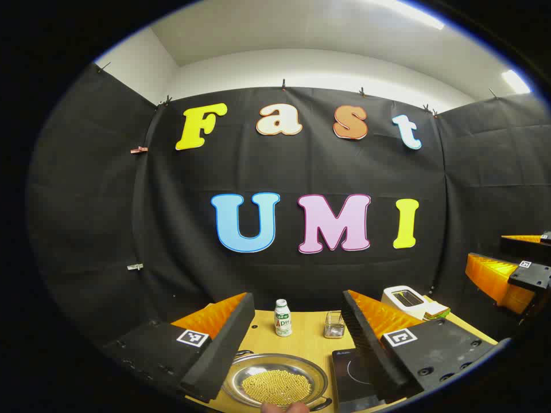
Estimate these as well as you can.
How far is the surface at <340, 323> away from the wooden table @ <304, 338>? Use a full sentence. The distance from the surface at <340, 323> to the wooden table @ <304, 338> is 15.3 centimeters.
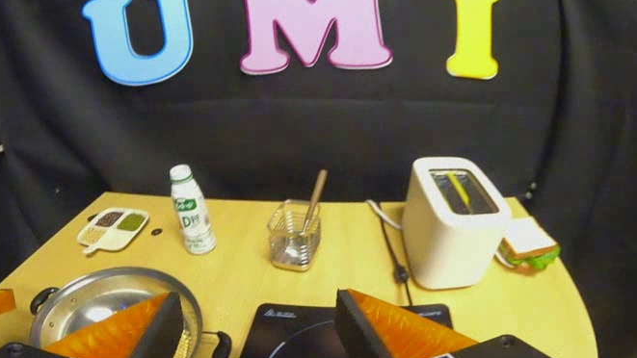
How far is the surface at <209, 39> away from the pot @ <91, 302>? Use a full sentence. The distance from the surface at <209, 39> to the pot @ <91, 302> is 69.8 centimeters.
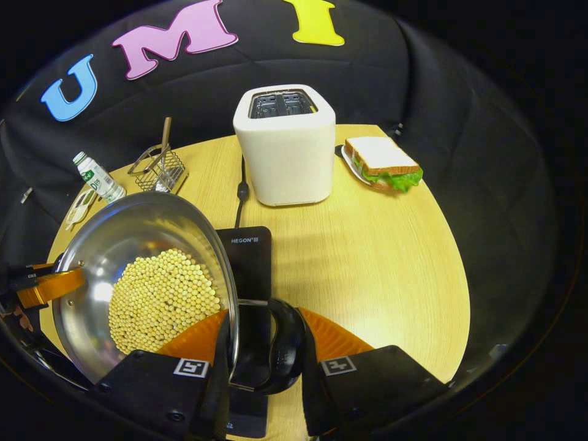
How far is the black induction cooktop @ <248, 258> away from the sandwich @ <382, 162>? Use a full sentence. The distance from the black induction cooktop @ <248, 258> to the sandwich @ <382, 162> is 25.7 centimeters.
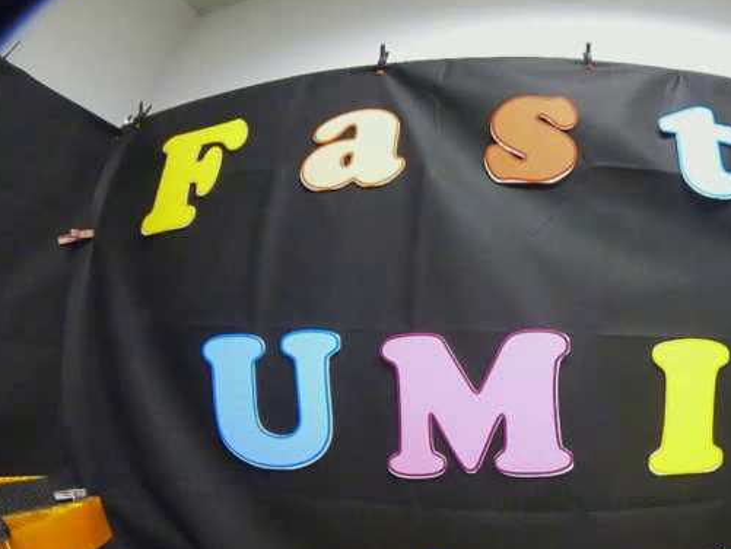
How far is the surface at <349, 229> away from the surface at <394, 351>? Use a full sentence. The distance from the surface at <349, 229> to the surface at <394, 351> is 32.3 centimeters.
